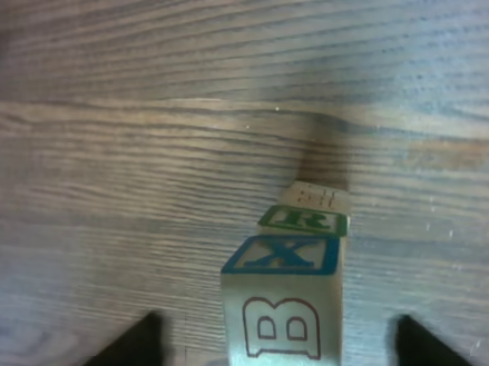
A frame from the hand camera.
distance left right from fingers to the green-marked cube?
Right: 0.006 m
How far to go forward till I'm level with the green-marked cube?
0.045 m
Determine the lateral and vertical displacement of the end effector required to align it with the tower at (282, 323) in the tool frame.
Left: 0.001 m and up: 0.006 m
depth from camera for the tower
0.089 m
